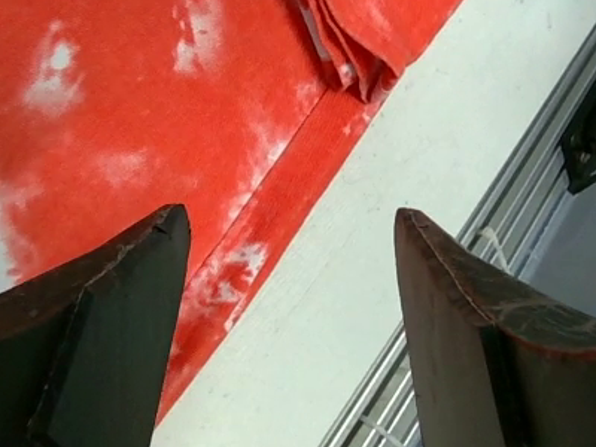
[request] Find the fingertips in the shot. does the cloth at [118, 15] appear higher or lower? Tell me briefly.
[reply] In the shot, the cloth at [118, 15] appears higher than the fingertips.
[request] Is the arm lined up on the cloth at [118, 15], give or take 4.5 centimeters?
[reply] Nope.
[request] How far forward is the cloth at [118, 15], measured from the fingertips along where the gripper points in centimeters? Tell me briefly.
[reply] 8.8 centimeters along the approach axis.
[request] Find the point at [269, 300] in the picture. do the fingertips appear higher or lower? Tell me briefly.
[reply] The fingertips are higher in the picture.
